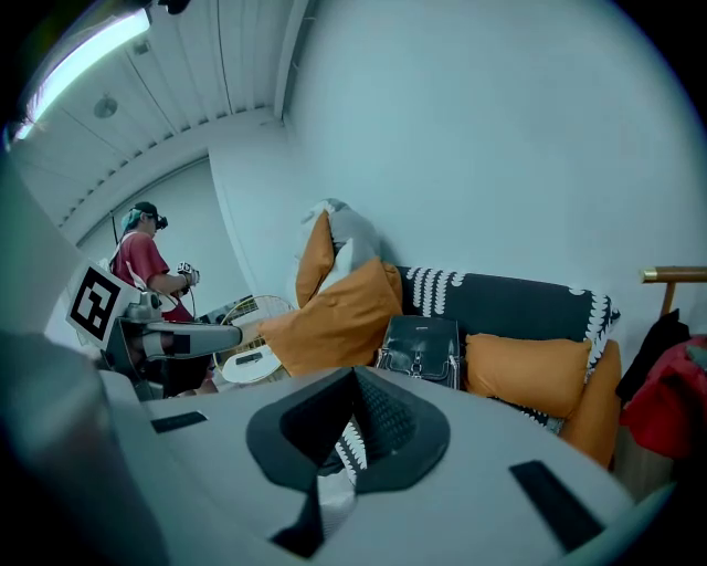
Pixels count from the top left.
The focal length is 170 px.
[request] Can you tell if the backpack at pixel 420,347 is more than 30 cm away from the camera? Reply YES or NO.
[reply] YES.
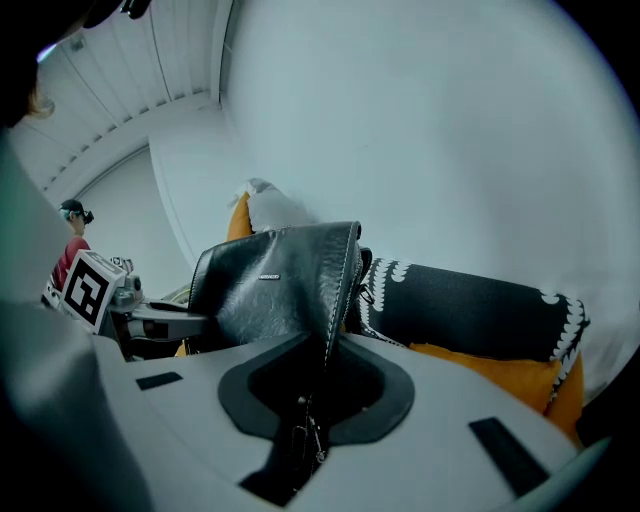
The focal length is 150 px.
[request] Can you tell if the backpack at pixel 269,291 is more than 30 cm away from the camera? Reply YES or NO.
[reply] NO.
